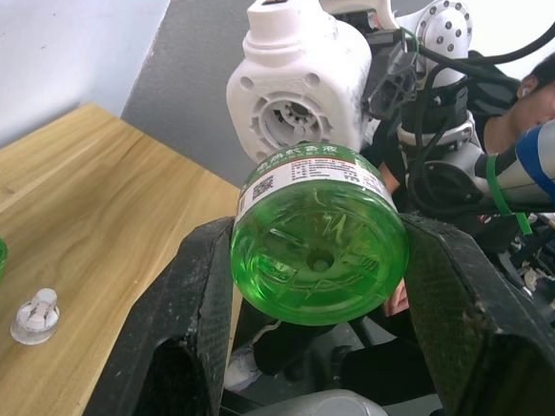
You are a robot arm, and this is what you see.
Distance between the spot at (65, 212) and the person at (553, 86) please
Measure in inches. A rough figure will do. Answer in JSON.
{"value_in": 36}
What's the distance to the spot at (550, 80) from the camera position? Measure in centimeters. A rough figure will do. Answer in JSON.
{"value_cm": 76}
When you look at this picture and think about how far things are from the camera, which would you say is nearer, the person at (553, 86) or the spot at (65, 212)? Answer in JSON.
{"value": "spot at (65, 212)"}
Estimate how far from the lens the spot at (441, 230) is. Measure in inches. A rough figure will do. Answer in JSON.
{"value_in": 3}
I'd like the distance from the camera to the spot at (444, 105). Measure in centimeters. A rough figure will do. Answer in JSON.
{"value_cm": 31}
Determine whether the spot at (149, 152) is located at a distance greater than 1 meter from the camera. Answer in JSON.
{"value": false}
